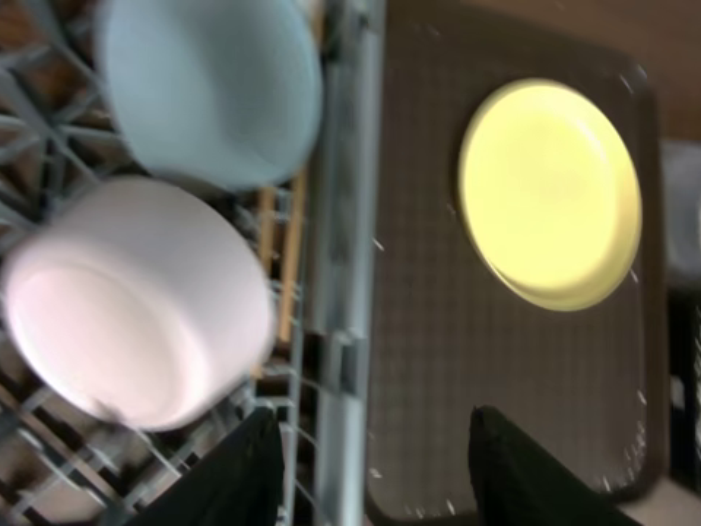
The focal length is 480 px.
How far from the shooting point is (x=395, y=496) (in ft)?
1.08

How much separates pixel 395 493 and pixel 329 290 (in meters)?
0.17

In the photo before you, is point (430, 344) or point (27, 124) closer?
point (27, 124)

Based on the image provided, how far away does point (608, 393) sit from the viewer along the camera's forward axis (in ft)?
1.32

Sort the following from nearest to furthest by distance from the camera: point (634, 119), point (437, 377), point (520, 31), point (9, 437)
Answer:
point (9, 437), point (437, 377), point (520, 31), point (634, 119)

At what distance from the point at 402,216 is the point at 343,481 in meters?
0.19

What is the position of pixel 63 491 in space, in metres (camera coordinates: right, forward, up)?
(-0.159, 0.267, -0.127)

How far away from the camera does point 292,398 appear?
0.30m

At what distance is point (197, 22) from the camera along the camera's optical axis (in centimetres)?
19.4

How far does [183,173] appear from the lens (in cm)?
22.3

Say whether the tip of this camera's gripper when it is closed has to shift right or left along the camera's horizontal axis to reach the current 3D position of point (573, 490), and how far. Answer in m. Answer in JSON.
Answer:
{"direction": "right", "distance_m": 0.026}

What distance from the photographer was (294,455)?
0.984 feet

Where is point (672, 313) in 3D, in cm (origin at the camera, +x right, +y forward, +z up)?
(29.6, 42.0, -4.6)

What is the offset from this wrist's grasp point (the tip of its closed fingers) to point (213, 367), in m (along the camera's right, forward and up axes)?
(-0.059, 0.103, -0.009)

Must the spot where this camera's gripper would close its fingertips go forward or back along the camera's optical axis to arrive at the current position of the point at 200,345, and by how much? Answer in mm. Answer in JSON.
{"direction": "forward", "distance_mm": 96}

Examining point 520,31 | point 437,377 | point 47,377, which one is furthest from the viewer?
point 520,31

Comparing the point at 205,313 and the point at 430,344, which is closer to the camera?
the point at 205,313

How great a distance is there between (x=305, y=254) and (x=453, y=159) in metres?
0.15

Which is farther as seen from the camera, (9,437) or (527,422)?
(527,422)

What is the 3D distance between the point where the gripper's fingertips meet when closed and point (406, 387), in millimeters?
254

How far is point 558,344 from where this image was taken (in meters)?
0.39

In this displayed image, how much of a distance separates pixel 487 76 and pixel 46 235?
0.34 m

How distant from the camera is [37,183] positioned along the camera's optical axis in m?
0.27

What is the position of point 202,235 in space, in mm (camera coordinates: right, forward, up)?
(-61, 200, 11)

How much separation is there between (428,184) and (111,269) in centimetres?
24.1

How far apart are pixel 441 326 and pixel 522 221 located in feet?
0.37

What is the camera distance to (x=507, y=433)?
0.08m
